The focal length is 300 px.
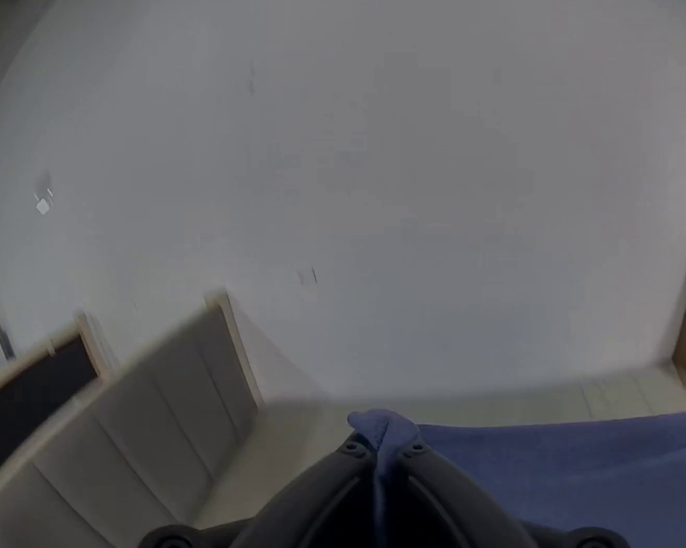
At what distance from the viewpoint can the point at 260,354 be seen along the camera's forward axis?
2.865 ft

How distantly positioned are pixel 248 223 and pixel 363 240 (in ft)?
1.016

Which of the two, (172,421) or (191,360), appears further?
(191,360)

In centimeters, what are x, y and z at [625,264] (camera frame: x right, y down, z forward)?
(77.7, -4.9, 57.0)

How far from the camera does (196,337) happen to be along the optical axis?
673mm

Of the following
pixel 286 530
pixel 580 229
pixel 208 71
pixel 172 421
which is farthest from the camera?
pixel 208 71

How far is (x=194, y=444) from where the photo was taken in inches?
22.08

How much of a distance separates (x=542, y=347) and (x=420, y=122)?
2.227 ft

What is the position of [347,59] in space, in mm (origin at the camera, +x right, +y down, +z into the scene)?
(-7, -527, 611)

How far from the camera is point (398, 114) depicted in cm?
62.5

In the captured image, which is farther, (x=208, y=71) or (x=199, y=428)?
(x=208, y=71)

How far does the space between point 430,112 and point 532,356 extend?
0.700 m

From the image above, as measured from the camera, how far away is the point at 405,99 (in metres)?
0.612

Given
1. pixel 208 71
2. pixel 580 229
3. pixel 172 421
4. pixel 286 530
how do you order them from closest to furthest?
pixel 286 530 → pixel 172 421 → pixel 580 229 → pixel 208 71

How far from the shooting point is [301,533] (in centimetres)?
4.9

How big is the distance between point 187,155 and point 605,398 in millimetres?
1381

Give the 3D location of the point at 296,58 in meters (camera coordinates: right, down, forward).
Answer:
(-0.136, -0.550, 0.634)

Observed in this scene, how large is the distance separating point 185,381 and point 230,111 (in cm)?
68.4

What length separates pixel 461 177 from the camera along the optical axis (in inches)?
24.85

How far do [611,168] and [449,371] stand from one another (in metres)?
0.727

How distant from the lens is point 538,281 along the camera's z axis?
2.121 ft

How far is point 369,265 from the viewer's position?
0.733 meters

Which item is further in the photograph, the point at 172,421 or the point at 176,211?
the point at 176,211
